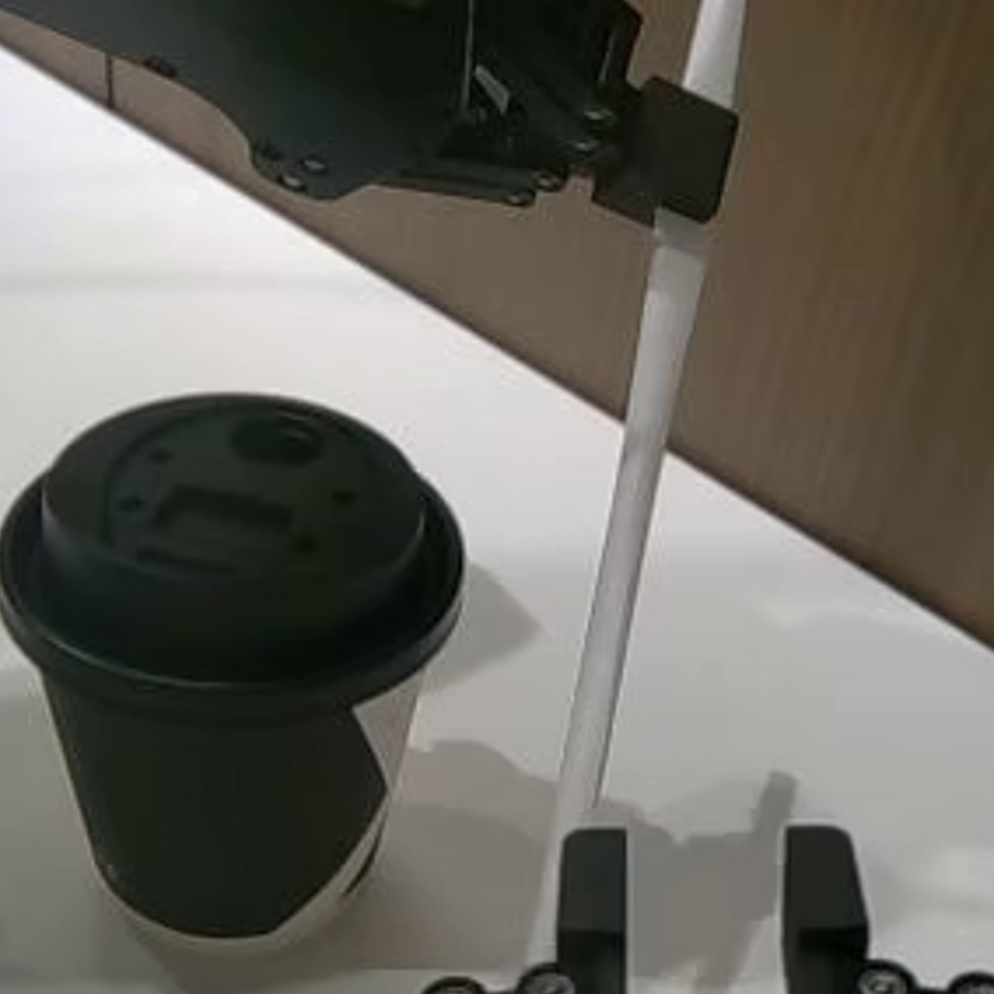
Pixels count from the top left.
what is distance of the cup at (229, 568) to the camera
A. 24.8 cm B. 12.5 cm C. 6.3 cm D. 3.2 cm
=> A
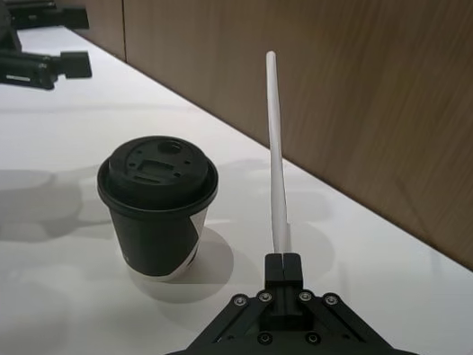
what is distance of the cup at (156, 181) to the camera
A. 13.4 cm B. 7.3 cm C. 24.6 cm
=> C
